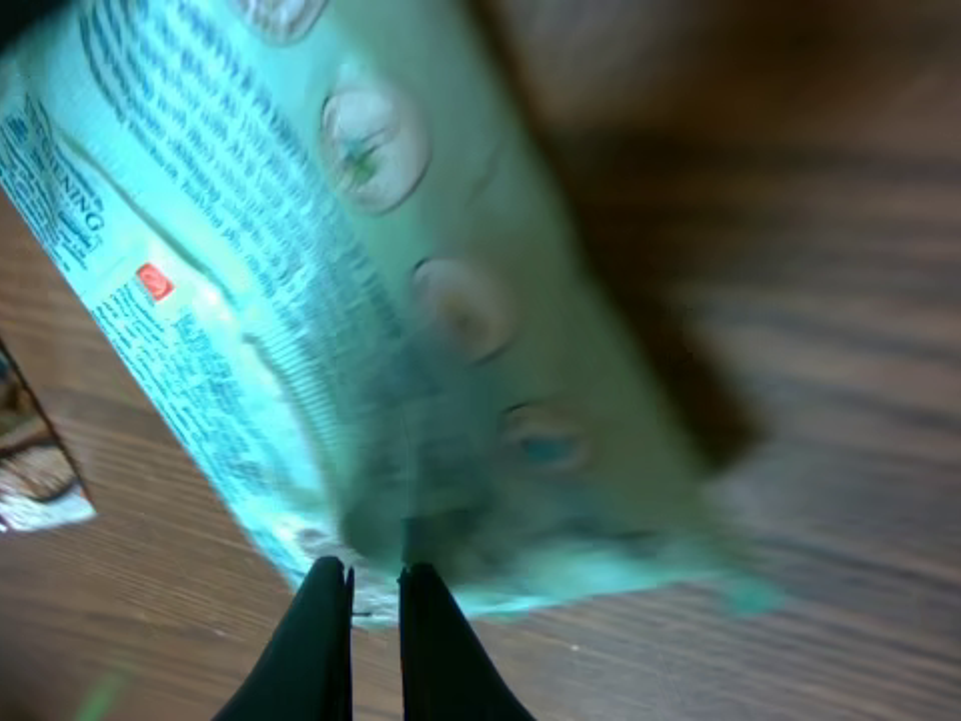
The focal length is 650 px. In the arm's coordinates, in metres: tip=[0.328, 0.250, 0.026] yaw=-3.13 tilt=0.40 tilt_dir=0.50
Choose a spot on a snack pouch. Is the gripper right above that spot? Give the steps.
Snack pouch: at (261, 157)
Spot straight below the gripper: (456, 453)
Error right in the image ≈ -0.029 m
Error up in the image ≈ 0.053 m
Image right, in the arm's axes = (cos(yaw), sin(yaw)) = (cos(-3.13), sin(-3.13)) = (-1.000, -0.012)
Image up, in the arm's axes = (-sin(yaw), cos(yaw)) = (0.012, -1.000)
Move = error right * image right + error up * image up = -0.029 * (-1.000, -0.012) + 0.053 * (0.012, -1.000) = (0.030, -0.053) m
Goal = tip + move = (0.328, 0.250) + (0.030, -0.053) = (0.358, 0.197) m
Distance to move = sqrt(0.030^2 + (-0.053)^2) = 0.061 m
Lined up (within 0.02 m)? 0.061 >= 0.02, so no
